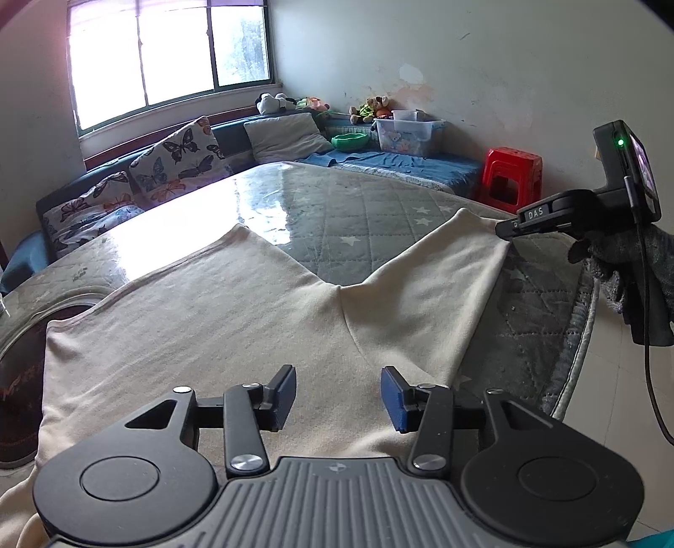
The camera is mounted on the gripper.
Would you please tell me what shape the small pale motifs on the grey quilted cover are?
They are star-shaped.
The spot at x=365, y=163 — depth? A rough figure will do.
Roughly 1.73 metres.
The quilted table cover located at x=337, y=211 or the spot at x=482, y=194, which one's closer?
Looks like the quilted table cover located at x=337, y=211.
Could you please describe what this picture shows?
A beige long-sleeved garment is spread out on a grey quilted surface in a room with a window and cushions, while a gloved hand holds a black gripper device near the end of a sleeve.
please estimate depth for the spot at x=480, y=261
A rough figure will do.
I'd say 0.28 metres.
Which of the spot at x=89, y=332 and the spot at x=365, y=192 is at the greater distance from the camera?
It's the spot at x=365, y=192.
